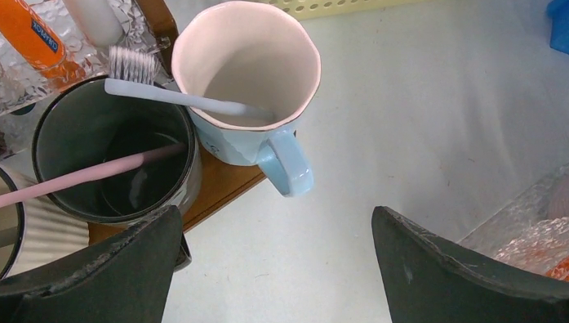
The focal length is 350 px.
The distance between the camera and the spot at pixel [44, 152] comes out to 200 mm.
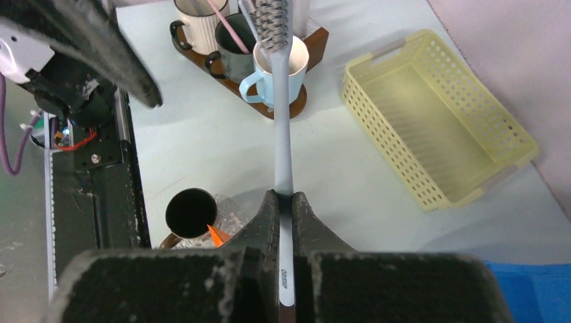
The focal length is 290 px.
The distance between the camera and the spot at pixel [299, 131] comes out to 539 mm.
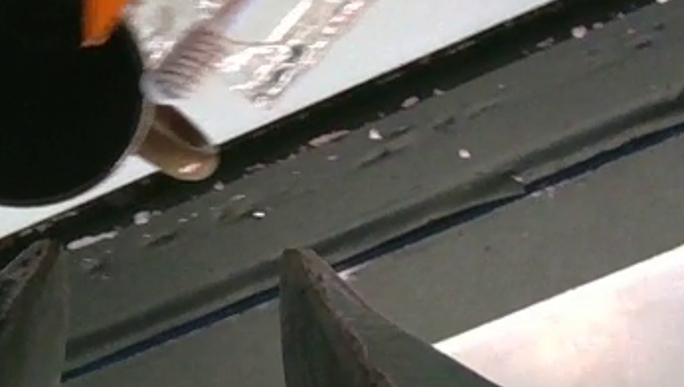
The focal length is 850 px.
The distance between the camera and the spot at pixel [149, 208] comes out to 331 mm.
